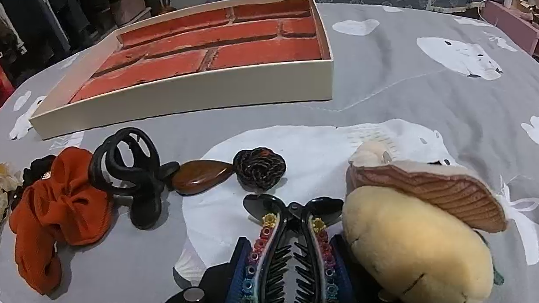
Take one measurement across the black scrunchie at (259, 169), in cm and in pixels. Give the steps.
Actual size ≈ 2.8 cm
Opposite edges: (236, 173), (285, 165)
Size in pixels = √((285 - 236)² + (173 - 165)²) = 50 px
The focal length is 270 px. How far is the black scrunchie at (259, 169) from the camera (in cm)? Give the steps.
Distance from the camera = focal length · actual size / size in pixels = 270 · 2.8 / 50 = 15.1 cm
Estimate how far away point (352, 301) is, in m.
0.07
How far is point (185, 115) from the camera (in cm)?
20.4
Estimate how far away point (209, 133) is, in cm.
18.7
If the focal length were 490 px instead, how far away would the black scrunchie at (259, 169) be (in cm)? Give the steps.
Distance from the camera = focal length · actual size / size in pixels = 490 · 2.8 / 50 = 27.4 cm
